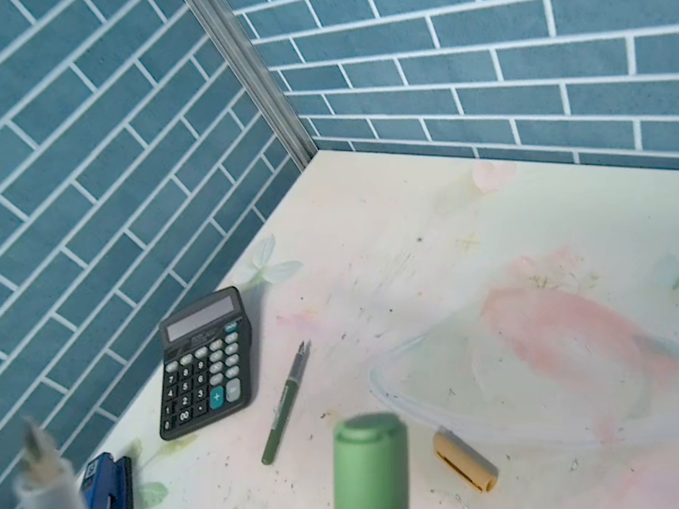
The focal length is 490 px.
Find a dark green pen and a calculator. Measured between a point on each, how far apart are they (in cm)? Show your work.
Dark green pen: at (304, 350), depth ≈ 53.6 cm
Calculator: at (203, 332), depth ≈ 58.9 cm
Gap across the image ≈ 13.0 cm
Depth gap = 58.9 − 53.6 = 5.3 cm
Straight-line distance = √(gap across the image² + depth gap²) = √(13.0² + 5.3²) = 14.0 cm
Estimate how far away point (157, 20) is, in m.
0.614
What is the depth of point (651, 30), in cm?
38.6
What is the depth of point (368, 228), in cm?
60.7
